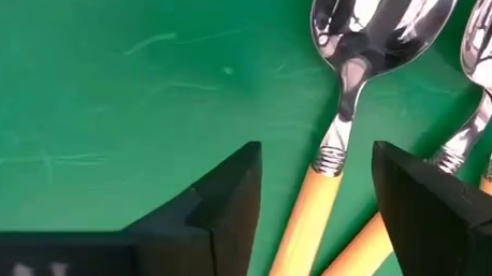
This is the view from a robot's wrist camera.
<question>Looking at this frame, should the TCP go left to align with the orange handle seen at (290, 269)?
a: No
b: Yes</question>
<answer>b</answer>
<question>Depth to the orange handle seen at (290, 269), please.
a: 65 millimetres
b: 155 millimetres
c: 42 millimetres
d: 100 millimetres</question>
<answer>b</answer>
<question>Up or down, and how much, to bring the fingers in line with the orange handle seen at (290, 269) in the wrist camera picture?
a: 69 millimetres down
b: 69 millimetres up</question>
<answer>a</answer>
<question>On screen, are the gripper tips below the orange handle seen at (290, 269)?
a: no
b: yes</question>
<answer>a</answer>
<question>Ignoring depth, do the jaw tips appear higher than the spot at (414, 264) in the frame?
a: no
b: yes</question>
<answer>b</answer>
